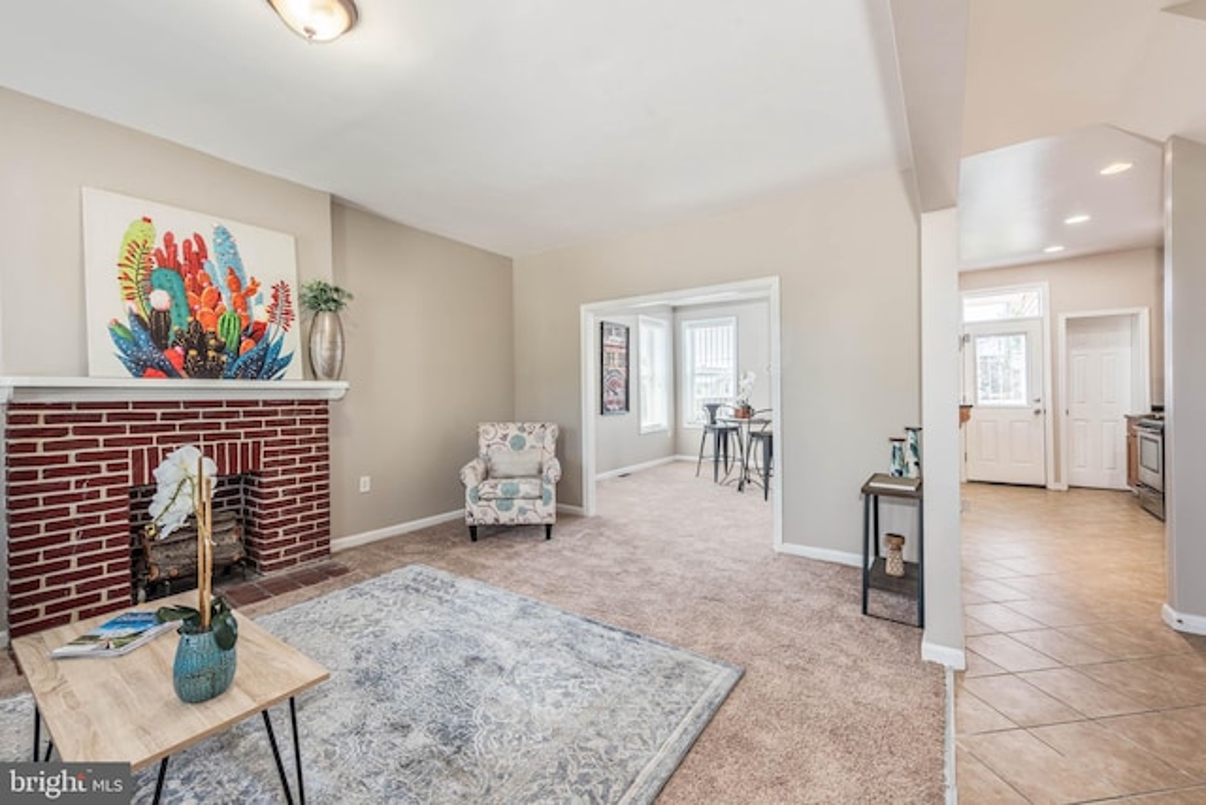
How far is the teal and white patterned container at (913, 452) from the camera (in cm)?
286.3
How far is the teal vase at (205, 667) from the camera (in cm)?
122.9
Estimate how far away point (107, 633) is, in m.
1.51
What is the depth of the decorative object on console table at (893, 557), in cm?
271.5
